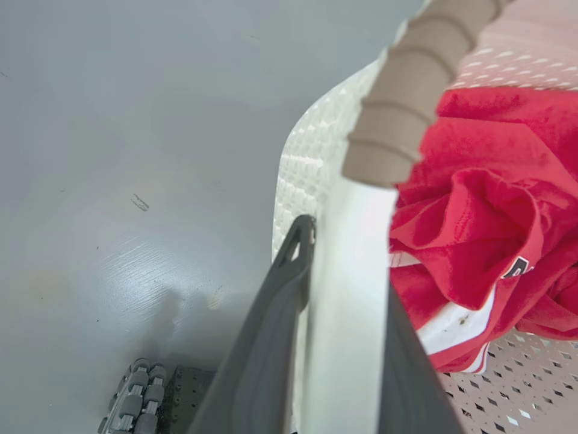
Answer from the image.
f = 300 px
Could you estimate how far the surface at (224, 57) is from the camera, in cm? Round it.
32 cm
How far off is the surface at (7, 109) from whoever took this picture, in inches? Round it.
12 in
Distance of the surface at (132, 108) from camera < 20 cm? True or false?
false
